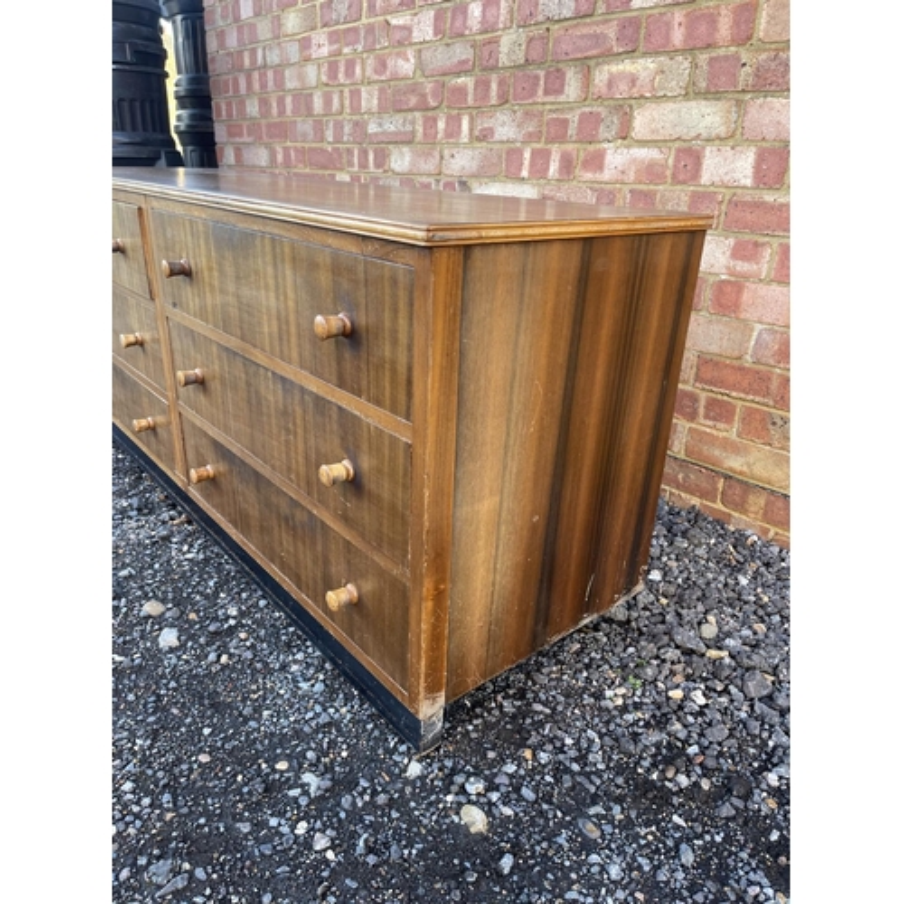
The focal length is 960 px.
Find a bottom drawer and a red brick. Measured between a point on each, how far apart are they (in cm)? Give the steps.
Bottom drawer: at (306, 555), depth ≈ 159.2 cm
Red brick: at (686, 120), depth ≈ 184.2 cm
Offset across the image ≈ 106.3 cm
Depth offset = 184.2 - 159.2 = 25.0 cm
Straight-line distance = √(offset across the image² + depth offset²) = √(106.3² + 25.0²) = 109.2 cm
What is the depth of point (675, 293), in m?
1.499
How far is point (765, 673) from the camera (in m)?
1.614
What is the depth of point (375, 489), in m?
1.353
